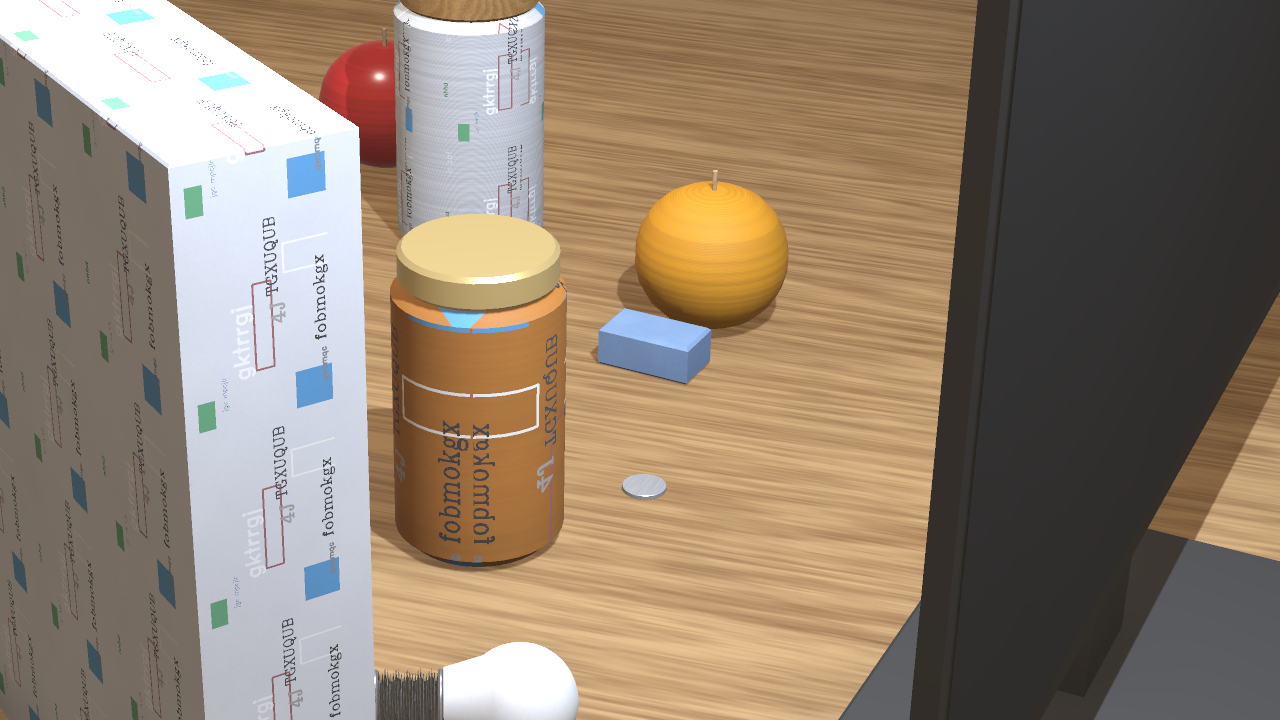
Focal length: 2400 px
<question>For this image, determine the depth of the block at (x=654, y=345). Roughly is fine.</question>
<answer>46in</answer>
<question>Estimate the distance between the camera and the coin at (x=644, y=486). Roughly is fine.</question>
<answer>42in</answer>
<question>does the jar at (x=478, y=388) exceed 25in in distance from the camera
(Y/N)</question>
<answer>Y</answer>
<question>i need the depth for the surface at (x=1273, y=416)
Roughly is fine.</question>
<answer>45in</answer>
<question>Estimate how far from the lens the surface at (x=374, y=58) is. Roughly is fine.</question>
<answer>53in</answer>
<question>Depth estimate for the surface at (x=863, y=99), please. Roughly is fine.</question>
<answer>60in</answer>
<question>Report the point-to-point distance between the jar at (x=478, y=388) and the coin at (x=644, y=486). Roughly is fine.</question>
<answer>5in</answer>
